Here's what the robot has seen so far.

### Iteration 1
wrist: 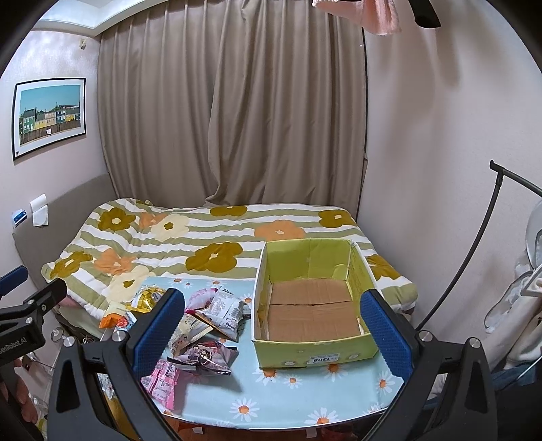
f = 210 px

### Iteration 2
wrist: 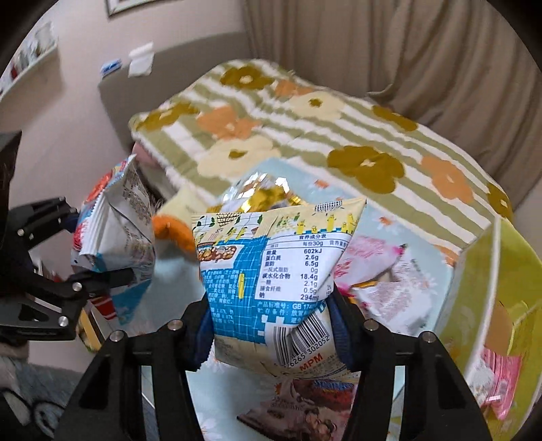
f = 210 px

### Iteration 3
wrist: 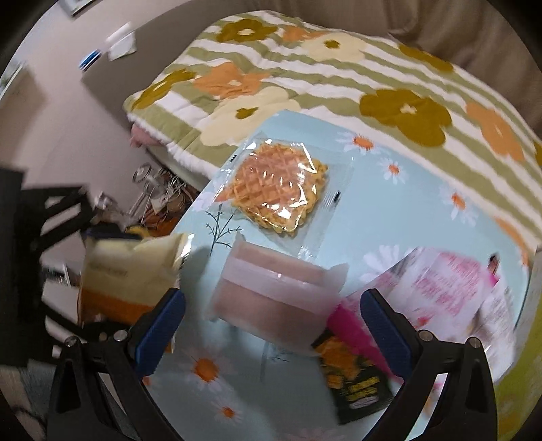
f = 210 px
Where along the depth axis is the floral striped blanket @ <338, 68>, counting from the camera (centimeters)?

52.0

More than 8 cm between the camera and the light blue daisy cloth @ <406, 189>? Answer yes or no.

Yes.

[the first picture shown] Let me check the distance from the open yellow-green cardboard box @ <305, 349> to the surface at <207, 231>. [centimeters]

105.5

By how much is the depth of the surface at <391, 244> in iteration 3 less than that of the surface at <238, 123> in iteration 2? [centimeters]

63.7

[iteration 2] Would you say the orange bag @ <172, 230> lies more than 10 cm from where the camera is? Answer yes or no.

Yes.

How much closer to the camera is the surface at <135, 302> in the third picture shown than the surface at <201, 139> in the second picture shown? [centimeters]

57.4

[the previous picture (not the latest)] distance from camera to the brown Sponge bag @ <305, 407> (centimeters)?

12.1

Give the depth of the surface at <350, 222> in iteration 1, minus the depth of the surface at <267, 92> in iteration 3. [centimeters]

75.2

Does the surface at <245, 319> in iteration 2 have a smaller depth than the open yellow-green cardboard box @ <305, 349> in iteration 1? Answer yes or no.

Yes.

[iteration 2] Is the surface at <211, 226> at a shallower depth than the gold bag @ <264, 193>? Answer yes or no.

Yes.

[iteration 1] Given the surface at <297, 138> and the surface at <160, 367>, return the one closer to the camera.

surface at <160, 367>

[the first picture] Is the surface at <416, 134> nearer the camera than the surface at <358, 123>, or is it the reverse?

surface at <416, 134>

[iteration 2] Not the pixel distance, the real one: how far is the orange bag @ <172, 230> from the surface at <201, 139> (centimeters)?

59.4

